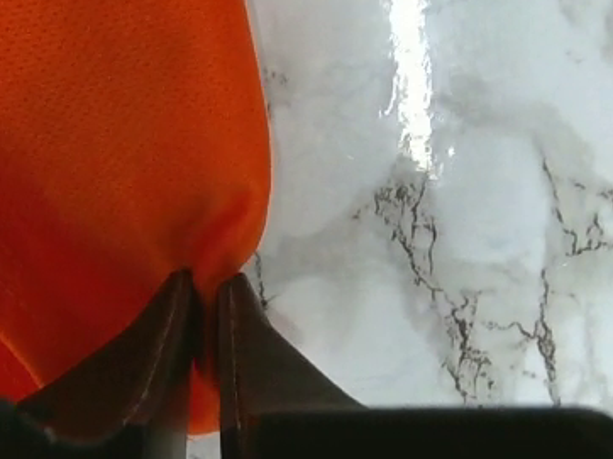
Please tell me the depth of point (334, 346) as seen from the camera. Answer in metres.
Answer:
0.167 metres
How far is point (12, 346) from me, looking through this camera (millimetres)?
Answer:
140 millimetres
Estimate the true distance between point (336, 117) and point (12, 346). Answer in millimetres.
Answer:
86 millimetres
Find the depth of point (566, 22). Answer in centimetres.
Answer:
14.0 centimetres
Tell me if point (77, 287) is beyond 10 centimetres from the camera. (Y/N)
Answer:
Y
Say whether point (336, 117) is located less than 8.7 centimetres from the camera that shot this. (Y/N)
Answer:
N
